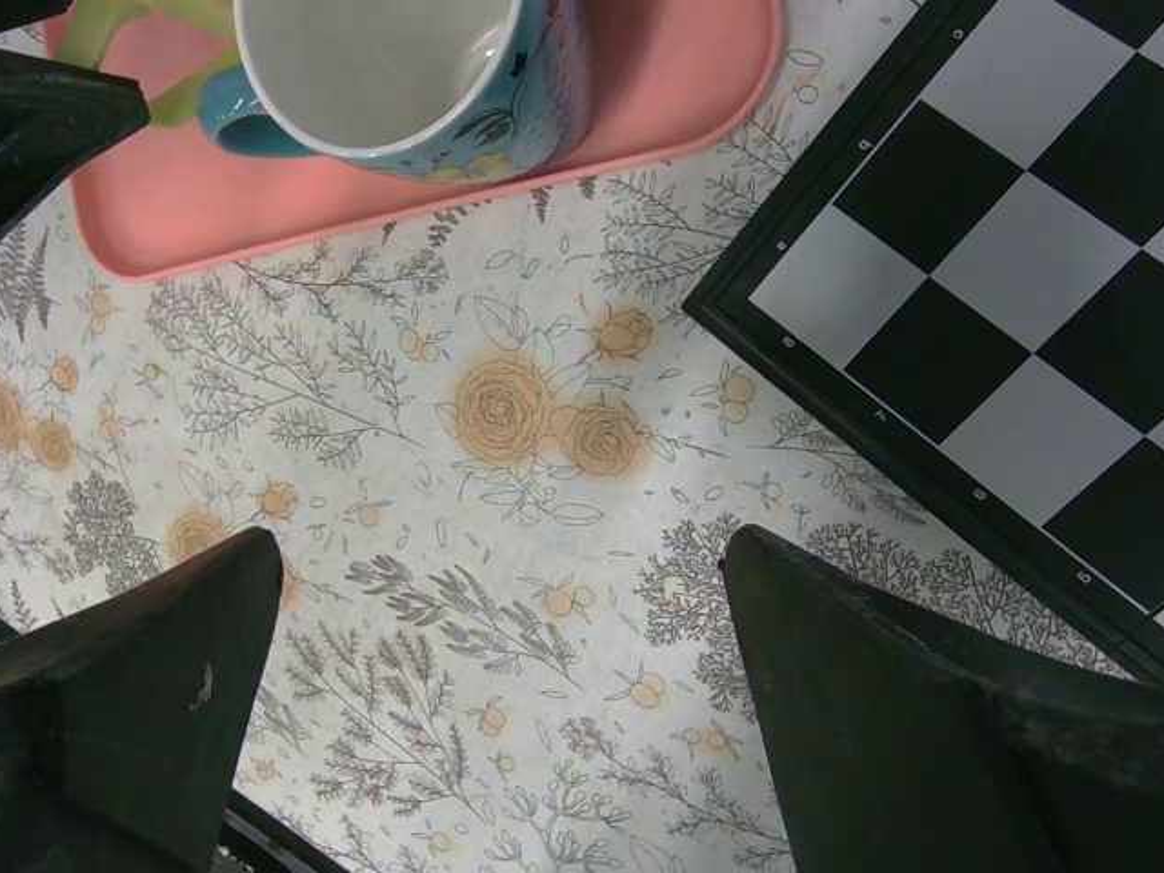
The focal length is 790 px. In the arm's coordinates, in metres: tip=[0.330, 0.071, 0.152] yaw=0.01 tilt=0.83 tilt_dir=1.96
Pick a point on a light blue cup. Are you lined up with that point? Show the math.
Light blue cup: at (426, 90)
Where the gripper would land if lowered straight down: (661, 447)
Error right in the picture ≈ -0.077 m
Error up in the picture ≈ 0.126 m
Picture right, in the arm's axes = (cos(yaw), sin(yaw)) = (cos(0.01), sin(0.01)) = (1.000, 0.010)
Picture up, in the arm's axes = (-sin(yaw), cos(yaw)) = (-0.010, 1.000)
Move = error right * picture right + error up * picture up = -0.077 * (1.000, 0.010) + 0.126 * (-0.010, 1.000) = (-0.078, 0.125) m
Target = tip + move = (0.330, 0.071) + (-0.078, 0.125) = (0.252, 0.196) m
Distance to move = sqrt((-0.078)^2 + 0.125^2) = 0.147 m
Lined up (within 0.02 m)? 0.147 >= 0.02, so no
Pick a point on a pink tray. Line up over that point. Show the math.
Pink tray: at (184, 208)
Where the gripper would land if lowered straight down: (661, 447)
Error right in the picture ≈ -0.211 m
Error up in the picture ≈ 0.100 m
Picture right, in the arm's axes = (cos(yaw), sin(yaw)) = (cos(0.01), sin(0.01)) = (1.000, 0.010)
Picture up, in the arm's axes = (-sin(yaw), cos(yaw)) = (-0.010, 1.000)
Move = error right * picture right + error up * picture up = -0.211 * (1.000, 0.010) + 0.100 * (-0.010, 1.000) = (-0.212, 0.098) m
Target = tip + move = (0.330, 0.071) + (-0.212, 0.098) = (0.118, 0.169) m
Distance to move = sqrt((-0.212)^2 + 0.098^2) = 0.234 m
Lined up to begin with (within 0.02 m)? 0.234 >= 0.02, so no
